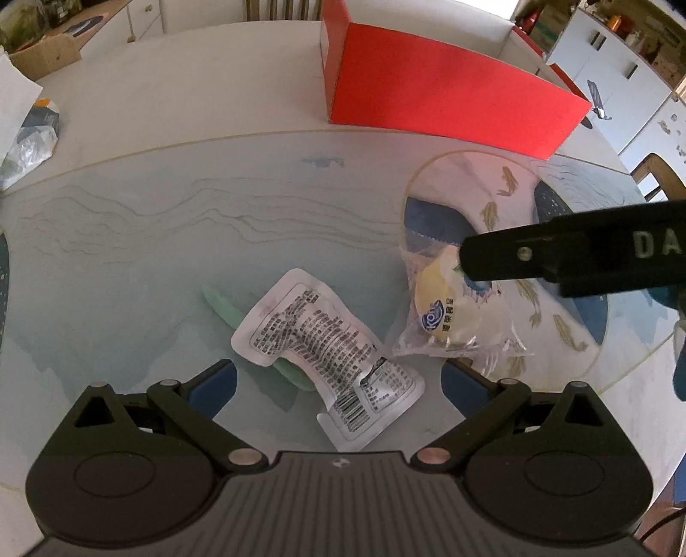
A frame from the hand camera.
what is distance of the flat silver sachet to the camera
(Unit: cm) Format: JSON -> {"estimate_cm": 18.2}
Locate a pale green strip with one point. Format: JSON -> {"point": [223, 309]}
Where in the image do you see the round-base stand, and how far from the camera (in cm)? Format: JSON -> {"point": null, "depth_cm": null}
